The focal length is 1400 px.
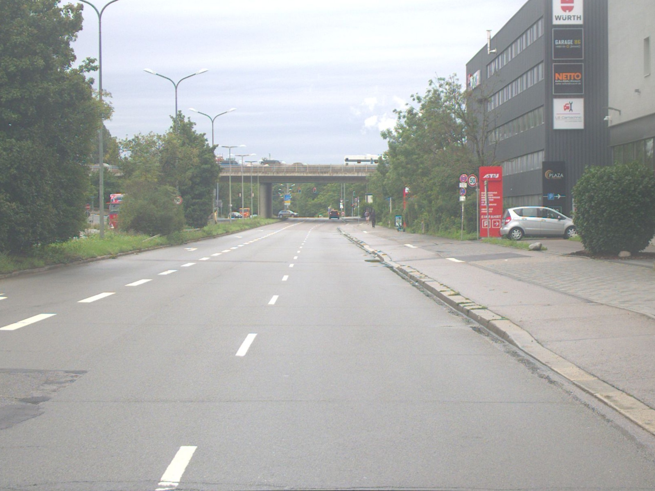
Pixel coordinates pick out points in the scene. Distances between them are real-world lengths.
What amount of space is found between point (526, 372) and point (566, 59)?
56.7 metres

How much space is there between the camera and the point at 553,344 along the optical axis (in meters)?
15.9

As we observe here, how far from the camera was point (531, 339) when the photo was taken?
54.6 feet

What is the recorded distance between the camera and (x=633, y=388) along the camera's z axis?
12.0 meters

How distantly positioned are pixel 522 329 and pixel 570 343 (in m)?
1.63

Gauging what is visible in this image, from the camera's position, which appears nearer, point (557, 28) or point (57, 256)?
point (57, 256)

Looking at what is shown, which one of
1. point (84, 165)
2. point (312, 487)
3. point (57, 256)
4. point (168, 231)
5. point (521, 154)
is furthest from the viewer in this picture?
point (521, 154)

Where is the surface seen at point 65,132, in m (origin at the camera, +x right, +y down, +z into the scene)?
(-7.13, -3.06, 38.23)

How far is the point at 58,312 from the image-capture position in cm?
2085

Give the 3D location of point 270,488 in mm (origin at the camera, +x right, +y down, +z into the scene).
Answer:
(-316, 1350, 7855)

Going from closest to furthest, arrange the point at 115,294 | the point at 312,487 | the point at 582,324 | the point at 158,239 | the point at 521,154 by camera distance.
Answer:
the point at 312,487
the point at 582,324
the point at 115,294
the point at 158,239
the point at 521,154

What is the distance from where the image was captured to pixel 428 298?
82.3 ft

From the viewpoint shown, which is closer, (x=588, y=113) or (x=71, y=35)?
(x=71, y=35)

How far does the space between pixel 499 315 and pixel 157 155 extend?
5287 cm

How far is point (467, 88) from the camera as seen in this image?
73314mm

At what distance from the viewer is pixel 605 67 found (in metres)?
68.6

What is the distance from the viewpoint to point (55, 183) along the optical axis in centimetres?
3559

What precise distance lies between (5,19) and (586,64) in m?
40.2

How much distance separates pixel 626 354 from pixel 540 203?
167 ft

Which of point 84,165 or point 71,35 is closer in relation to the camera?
point 71,35

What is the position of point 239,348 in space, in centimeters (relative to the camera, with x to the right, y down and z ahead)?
(-97, 113, 1542)

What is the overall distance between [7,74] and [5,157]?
197 centimetres

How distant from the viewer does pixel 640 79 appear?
5719 cm
